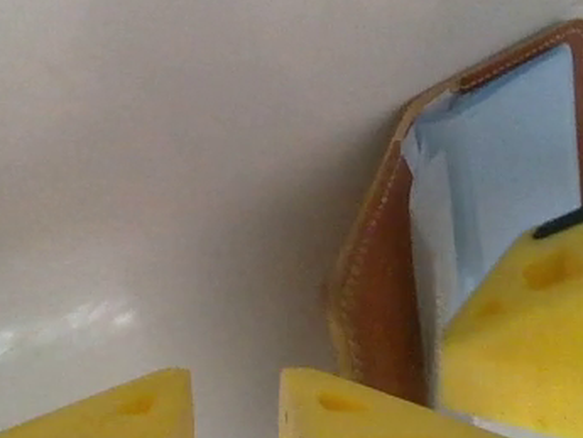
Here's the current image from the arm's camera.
Can you tell if pixel x=173, y=85 is closer to the camera than pixel x=450, y=435?
[a] Yes
[b] No
b

Pick the farther one: pixel x=546, y=176 or pixel x=272, y=433.
[a] pixel x=546, y=176
[b] pixel x=272, y=433
a

Find the distance between pixel x=546, y=176 and pixel x=450, y=435.
[a] 6.6 inches
[b] 47.7 inches
[c] 24.6 inches
[d] 12.7 inches
a

Estimate the distance that separates pixel x=173, y=85 and pixel x=272, y=433.
[a] 3.6 inches
[b] 7.5 inches
a

